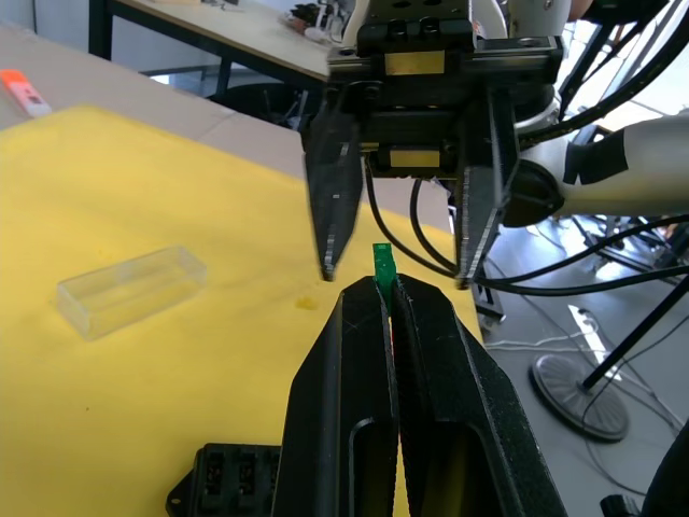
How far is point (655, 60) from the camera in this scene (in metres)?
0.189

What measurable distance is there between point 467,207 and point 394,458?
0.259 feet

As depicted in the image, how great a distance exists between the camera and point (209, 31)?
102.1 cm

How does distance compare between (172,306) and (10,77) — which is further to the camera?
(10,77)

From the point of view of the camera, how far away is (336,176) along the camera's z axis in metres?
0.132

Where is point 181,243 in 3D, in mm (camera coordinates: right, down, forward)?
(-140, -11, 360)

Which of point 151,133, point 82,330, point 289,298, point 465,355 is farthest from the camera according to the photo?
point 151,133

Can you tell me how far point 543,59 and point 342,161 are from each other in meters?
0.071

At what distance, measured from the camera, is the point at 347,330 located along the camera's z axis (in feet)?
0.241

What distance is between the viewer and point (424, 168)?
17.0 centimetres

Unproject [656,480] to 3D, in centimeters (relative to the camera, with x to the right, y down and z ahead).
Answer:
(19.8, 14.3, 26.5)

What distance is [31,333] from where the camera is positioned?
251 millimetres

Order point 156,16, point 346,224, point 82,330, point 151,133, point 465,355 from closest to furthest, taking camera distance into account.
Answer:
point 465,355 < point 346,224 < point 82,330 < point 151,133 < point 156,16

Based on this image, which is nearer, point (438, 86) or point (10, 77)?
point (438, 86)

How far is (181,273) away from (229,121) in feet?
1.324

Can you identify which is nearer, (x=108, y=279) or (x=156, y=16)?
(x=108, y=279)

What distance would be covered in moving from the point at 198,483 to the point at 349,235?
0.146 meters

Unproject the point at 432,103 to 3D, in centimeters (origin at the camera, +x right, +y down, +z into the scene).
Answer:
(3.1, -5.5, 15.1)

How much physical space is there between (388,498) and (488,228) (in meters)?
0.077

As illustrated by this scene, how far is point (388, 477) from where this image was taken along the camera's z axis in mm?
60

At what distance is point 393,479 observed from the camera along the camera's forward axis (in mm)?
63

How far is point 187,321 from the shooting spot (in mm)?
295

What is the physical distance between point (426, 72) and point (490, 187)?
49 mm
